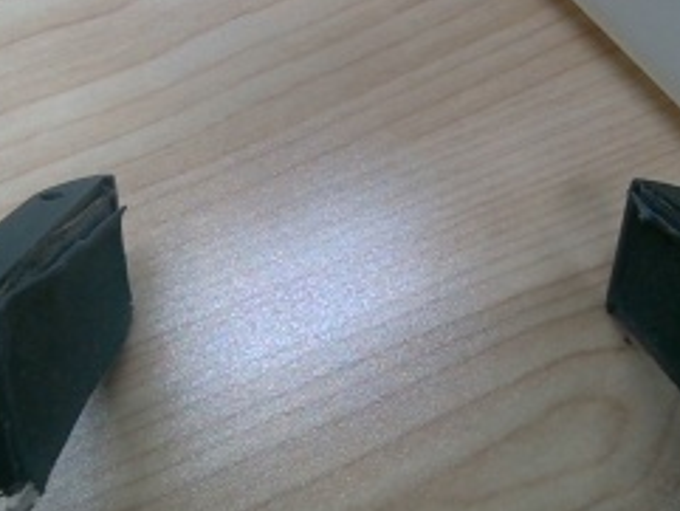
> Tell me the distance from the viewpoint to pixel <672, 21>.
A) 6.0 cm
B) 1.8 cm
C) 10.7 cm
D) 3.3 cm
C
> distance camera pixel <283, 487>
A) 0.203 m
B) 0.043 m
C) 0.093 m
C
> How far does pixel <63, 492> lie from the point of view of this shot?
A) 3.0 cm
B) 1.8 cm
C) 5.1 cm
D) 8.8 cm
D
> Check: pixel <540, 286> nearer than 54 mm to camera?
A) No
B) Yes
A
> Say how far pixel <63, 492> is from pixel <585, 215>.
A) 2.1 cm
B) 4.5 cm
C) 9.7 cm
C
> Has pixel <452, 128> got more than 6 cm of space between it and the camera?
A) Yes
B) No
A
